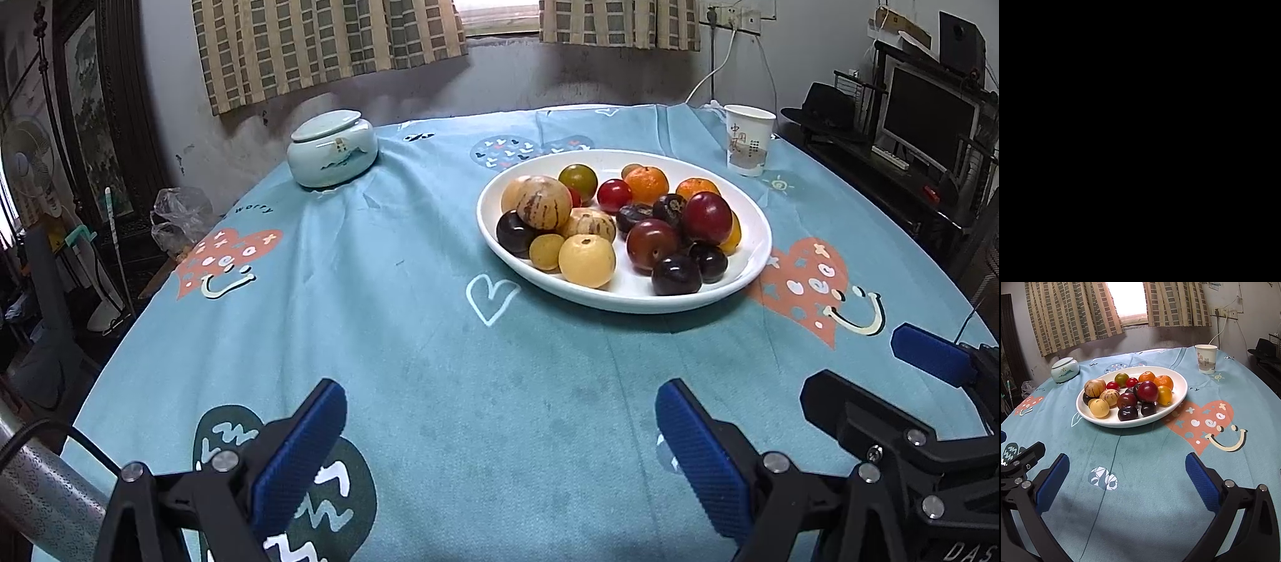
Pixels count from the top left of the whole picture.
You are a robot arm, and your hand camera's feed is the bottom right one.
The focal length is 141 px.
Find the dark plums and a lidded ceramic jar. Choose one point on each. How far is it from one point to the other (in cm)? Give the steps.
Dark plums: at (1128, 413), depth: about 24.0 cm
Lidded ceramic jar: at (1065, 369), depth: about 53.5 cm
Difference across the image: about 32.8 cm
Depth difference = 53.5 - 24.0 = 29.5 cm
Straight-line distance = sqrt(difference across the image^2 + depth difference^2) = sqrt(32.8^2 + 29.5^2) = 44.1 cm
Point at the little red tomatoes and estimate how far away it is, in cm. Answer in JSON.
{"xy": [1112, 384], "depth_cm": 34.7}
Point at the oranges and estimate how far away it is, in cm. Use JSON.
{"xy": [1163, 381], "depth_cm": 29.4}
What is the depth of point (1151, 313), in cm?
78.2
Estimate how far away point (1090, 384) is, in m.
0.306
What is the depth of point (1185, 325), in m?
0.733
